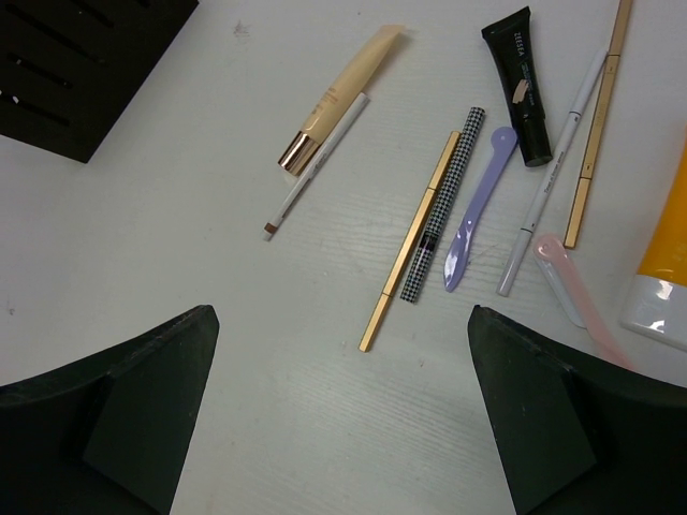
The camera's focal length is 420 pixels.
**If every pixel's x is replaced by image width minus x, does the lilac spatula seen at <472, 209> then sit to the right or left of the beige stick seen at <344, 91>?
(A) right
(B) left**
(B) left

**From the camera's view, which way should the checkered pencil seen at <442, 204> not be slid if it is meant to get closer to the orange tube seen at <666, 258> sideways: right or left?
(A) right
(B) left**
(B) left

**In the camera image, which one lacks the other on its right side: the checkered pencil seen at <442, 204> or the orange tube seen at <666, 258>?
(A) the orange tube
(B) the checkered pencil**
(A) the orange tube

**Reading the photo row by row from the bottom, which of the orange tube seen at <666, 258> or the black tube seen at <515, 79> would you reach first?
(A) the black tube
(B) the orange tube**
(B) the orange tube

